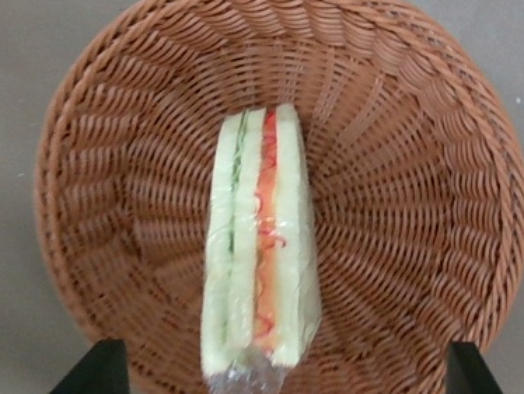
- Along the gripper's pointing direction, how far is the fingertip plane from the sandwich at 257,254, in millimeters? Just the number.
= 110
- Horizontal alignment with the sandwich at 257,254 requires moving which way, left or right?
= left
